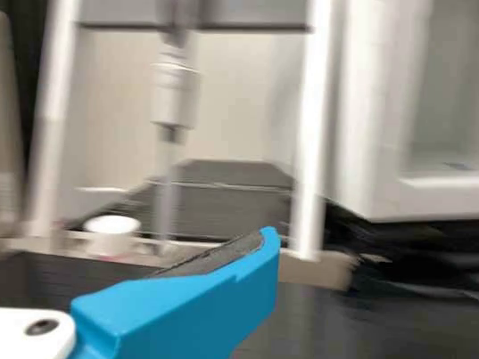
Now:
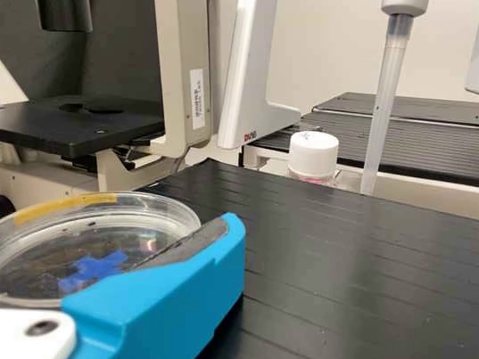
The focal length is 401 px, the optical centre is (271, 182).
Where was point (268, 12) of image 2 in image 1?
[73, 120]
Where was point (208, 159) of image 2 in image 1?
[19, 250]
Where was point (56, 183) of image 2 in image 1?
out of view
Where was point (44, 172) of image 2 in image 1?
out of view
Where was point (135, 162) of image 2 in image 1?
out of view
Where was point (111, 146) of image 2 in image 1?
out of view
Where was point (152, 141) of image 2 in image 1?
out of view
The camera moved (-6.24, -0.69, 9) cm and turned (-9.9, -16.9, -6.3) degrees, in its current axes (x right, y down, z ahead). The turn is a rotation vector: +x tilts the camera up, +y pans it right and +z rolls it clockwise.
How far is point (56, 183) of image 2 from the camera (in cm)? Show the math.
Match in image 1: out of view, so can't triangulate
Estimated depth: about 35.3 cm
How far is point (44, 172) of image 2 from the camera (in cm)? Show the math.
Match in image 1: out of view, so can't triangulate
Estimated depth: about 36.8 cm
